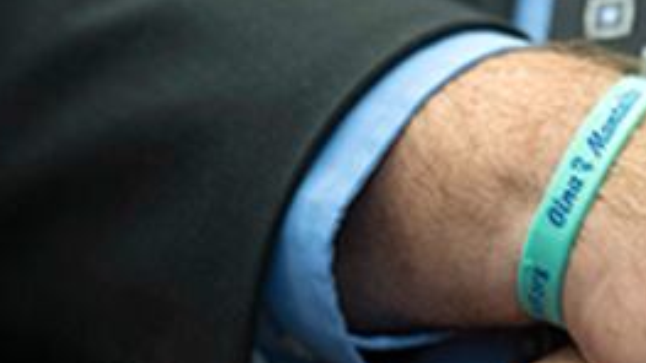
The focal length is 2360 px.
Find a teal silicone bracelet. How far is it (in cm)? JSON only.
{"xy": [578, 192], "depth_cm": 58.1}
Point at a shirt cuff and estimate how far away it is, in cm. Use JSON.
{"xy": [337, 192], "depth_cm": 60.1}
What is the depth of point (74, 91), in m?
0.643
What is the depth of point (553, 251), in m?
0.580
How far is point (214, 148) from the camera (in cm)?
61.4
